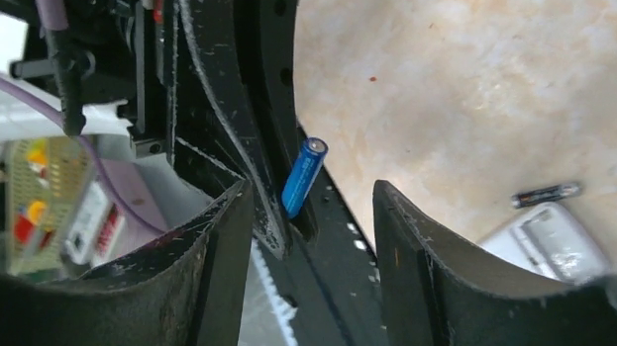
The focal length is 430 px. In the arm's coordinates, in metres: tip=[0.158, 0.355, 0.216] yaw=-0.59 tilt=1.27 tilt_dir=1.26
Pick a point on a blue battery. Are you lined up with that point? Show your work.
Blue battery: at (314, 147)
Going straight down, the gripper lands at: (505, 223)
Offset right in the picture ~ -0.011 m
Offset up in the picture ~ 0.019 m
Picture right, in the arm's axes = (cos(yaw), sin(yaw)) = (cos(-0.59), sin(-0.59)) = (0.831, -0.556)
Picture up, in the arm's axes = (-sin(yaw), cos(yaw)) = (0.556, 0.831)
Move = offset right * picture right + offset up * picture up = -0.011 * (0.831, -0.556) + 0.019 * (0.556, 0.831) = (0.001, 0.022) m
Target = tip + move = (0.158, 0.355) + (0.001, 0.022) = (0.159, 0.377) m
Length of the move = sqrt(0.001**2 + 0.022**2) = 0.022 m
Lined up (within 0.02 m)? 0.022 >= 0.02, so no
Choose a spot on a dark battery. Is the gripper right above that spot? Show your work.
Dark battery: at (565, 191)
Going straight down, the gripper lands at: (505, 223)
Offset right in the picture ~ 0.037 m
Offset up in the picture ~ 0.019 m
Picture right, in the arm's axes = (cos(yaw), sin(yaw)) = (cos(-0.59), sin(-0.59)) = (0.831, -0.556)
Picture up, in the arm's axes = (-sin(yaw), cos(yaw)) = (0.556, 0.831)
Move = offset right * picture right + offset up * picture up = 0.037 * (0.831, -0.556) + 0.019 * (0.556, 0.831) = (0.041, -0.005) m
Target = tip + move = (0.158, 0.355) + (0.041, -0.005) = (0.199, 0.350) m
Length of the move = sqrt(0.041**2 + (-0.005)**2) = 0.041 m
Lined up (within 0.02 m)? 0.041 >= 0.02, so no
